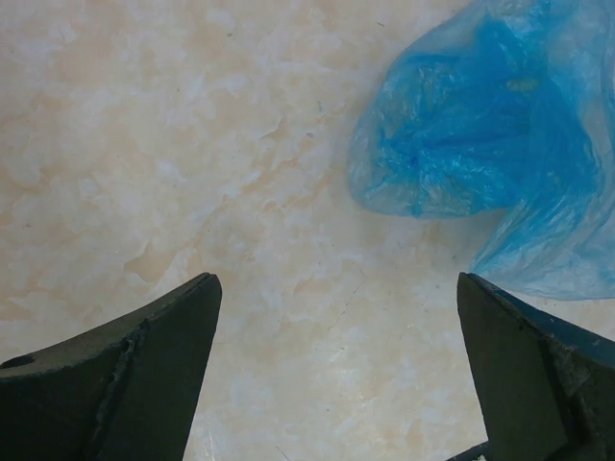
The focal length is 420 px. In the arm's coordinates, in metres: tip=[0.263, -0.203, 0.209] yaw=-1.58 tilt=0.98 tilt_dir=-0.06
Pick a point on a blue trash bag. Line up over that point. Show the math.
Blue trash bag: pixel (499, 127)
Where the gripper would land: (321, 280)
Gap right in the image ≈ 0.128 m
Gap up in the image ≈ 0.112 m
Image right, in the arm's axes = (cos(yaw), sin(yaw)) = (cos(-1.58), sin(-1.58)) = (-0.009, -1.000)
Image up, in the arm's axes = (-sin(yaw), cos(yaw)) = (1.000, -0.009)
Move = gap right × image right + gap up × image up = 0.128 × (-0.009, -1.000) + 0.112 × (1.000, -0.009) = (0.111, -0.129) m
Target = tip + move = (0.263, -0.203) + (0.111, -0.129) = (0.374, -0.332) m
Length of the move = √(0.111² + (-0.129)²) = 0.170 m
Lined up to begin with (within 0.02 m)? 0.170 ≥ 0.02, so no
